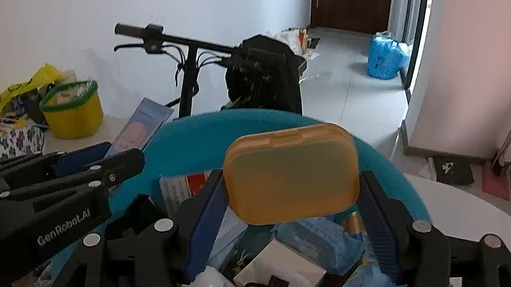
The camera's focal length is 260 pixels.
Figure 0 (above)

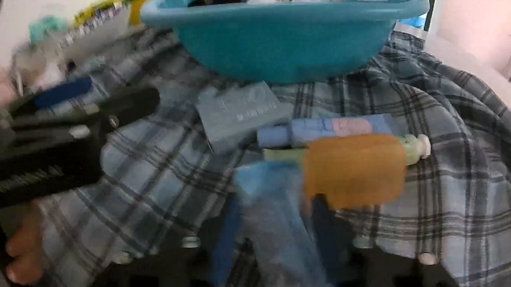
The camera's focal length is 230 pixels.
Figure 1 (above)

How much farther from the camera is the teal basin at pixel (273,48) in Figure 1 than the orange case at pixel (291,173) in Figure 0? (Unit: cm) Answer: 6.2
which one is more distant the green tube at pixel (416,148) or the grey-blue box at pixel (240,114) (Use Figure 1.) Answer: grey-blue box
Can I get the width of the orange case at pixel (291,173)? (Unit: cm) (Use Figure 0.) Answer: 5.8
